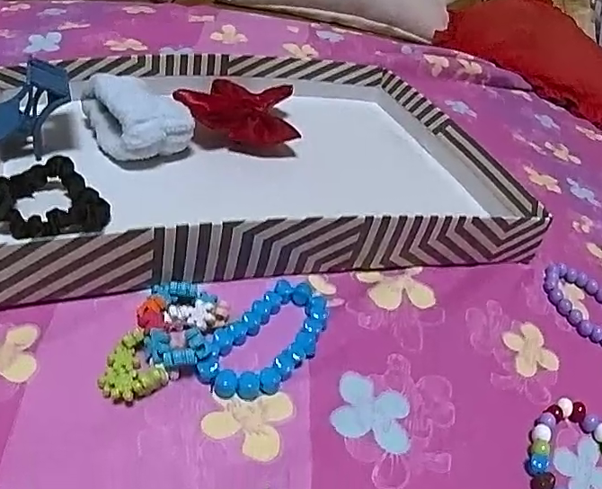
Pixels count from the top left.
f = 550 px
How far does the camera sit from the pale blue scrunchie @ (137, 124) in centimeters? Round it.
That's 31 centimeters.

distance the pale blue scrunchie @ (137, 124) and the striped tray @ (253, 245)
In centimeters, please. Round it.
Roughly 12 centimeters.

Is it the red bow @ (236, 111) or the surface at (252, 403) that's closer to the camera?
Looks like the surface at (252, 403).

How far from the camera would you say the striped tray @ (253, 245) is in centimeters? Round it.
Estimated at 25 centimeters.

camera to the surface at (323, 87) distance pls
In centimeters, please. Round it.
Depth: 47 centimeters.

camera to the surface at (296, 455) distance pls
In centimeters, please. Round it.
It's about 20 centimeters away.

How far does the surface at (296, 455) sit from the red bow @ (236, 111) in centimeters? Round it.
It's about 24 centimeters.

